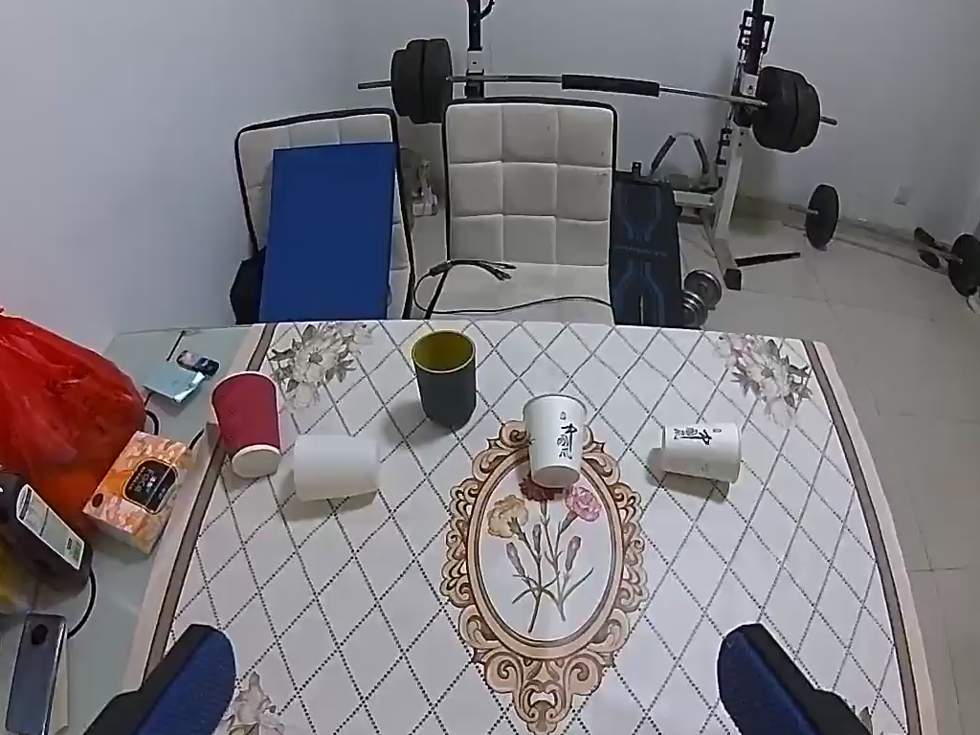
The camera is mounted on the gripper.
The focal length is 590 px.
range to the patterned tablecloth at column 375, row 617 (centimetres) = 57
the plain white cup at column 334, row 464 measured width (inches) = 4
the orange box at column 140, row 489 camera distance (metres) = 0.61
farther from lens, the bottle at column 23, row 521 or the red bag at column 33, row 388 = red bag
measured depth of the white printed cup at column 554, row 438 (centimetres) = 62
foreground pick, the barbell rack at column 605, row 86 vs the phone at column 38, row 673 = phone
